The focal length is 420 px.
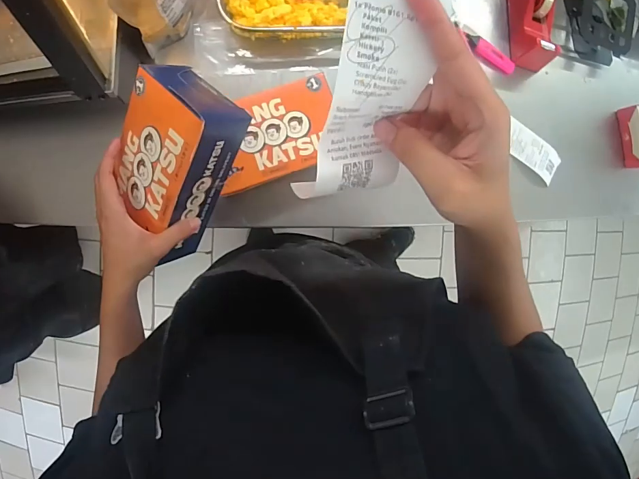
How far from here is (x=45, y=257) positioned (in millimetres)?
705

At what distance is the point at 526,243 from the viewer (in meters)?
1.44

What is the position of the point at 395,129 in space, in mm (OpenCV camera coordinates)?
(43, -59, 225)

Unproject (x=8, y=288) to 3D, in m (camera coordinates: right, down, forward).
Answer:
(-0.489, 0.095, 0.537)

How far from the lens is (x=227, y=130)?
0.35 m

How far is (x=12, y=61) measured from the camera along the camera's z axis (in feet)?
1.27

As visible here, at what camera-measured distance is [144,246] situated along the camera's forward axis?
37.0cm

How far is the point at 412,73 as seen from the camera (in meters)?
0.20

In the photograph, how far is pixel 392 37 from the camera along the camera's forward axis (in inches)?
7.40

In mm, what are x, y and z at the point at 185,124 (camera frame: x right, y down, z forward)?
(-110, -96, 328)

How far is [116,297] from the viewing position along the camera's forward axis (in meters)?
0.38

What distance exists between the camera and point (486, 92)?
190mm
